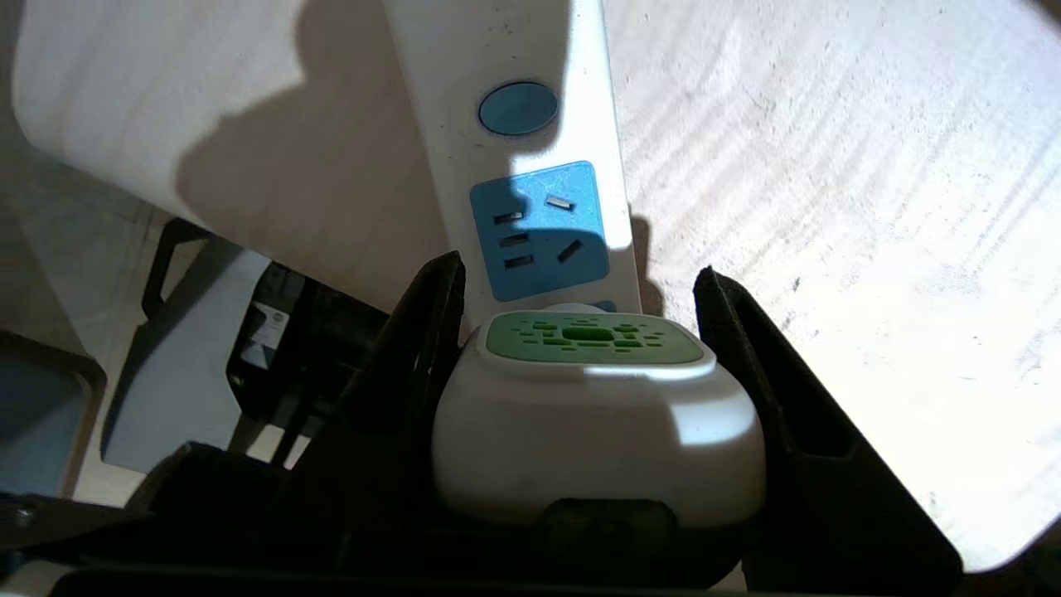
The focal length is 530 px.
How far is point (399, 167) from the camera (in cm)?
18.6
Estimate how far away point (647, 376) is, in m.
0.07
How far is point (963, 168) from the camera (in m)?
0.20
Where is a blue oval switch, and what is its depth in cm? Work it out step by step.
Pixel: (518, 108)
Edge pixels: (478, 108), (558, 108)
Size in the image = 558 − 478 = 80 px
Physical size ≈ 2.1 cm
Distance from the camera = focal length × physical size / size in the image = 530 × 2.1 / 80 = 13.9 cm
